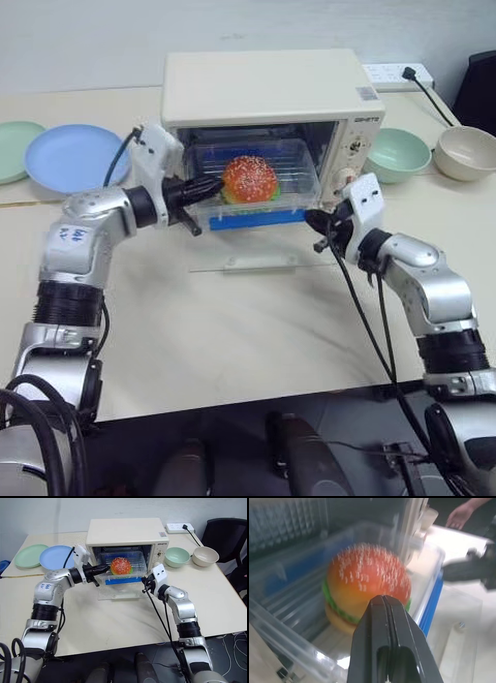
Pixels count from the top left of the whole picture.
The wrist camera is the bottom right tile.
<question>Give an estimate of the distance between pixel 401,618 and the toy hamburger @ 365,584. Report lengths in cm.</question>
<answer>Looks like 5.8cm.</answer>
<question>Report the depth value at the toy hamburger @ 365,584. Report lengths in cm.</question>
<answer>I'd estimate 12.0cm.</answer>
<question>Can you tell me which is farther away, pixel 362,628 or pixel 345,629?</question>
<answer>It would be pixel 345,629.</answer>
